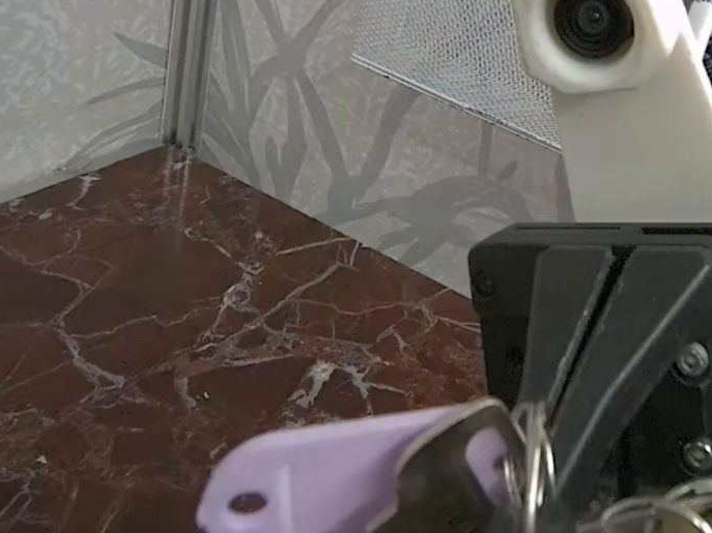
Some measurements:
Input: If I'm looking through this camera, how far away is pixel (528, 178)?
Output: Approximately 704 millimetres
Input: Give me the range from the camera to pixel (55, 531).
Output: Approximately 478 millimetres
Input: So how far away from us is pixel (534, 348) in this picture?
Output: Approximately 148 millimetres
Input: What is the depth value of pixel (653, 464)?
Output: Approximately 158 millimetres
Input: Which sits closer to the camera, pixel (59, 49) or pixel (100, 304), in this frame?
Output: Pixel (100, 304)
Input: What is the distance between the camera and pixel (333, 252)?
Output: Approximately 739 millimetres
